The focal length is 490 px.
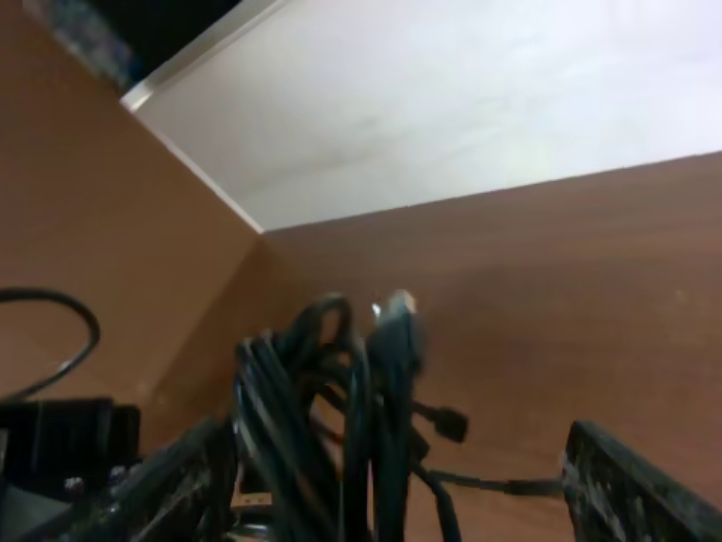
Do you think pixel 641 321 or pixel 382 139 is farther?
pixel 382 139

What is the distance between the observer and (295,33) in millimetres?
661

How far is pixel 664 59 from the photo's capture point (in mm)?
466

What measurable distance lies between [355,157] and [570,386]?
0.51 m

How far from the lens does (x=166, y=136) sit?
1020mm

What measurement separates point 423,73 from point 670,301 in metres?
0.39

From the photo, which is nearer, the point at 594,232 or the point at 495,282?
the point at 594,232

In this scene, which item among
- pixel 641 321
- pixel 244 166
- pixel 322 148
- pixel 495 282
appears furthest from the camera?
pixel 244 166

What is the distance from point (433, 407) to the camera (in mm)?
537

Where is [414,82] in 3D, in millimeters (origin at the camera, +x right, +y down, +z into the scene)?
(71, -247, 633)

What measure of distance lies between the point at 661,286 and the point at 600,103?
0.22 m

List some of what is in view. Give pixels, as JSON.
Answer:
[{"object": "cables", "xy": [363, 422]}]

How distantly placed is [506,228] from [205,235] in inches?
26.83

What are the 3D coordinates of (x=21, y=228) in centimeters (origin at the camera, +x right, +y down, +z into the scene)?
(-55.3, -7.1, 84.6)

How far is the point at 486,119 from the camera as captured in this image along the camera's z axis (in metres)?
0.63

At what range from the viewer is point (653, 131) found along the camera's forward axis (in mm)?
531

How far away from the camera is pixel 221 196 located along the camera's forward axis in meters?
1.11

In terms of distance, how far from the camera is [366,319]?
0.71 m
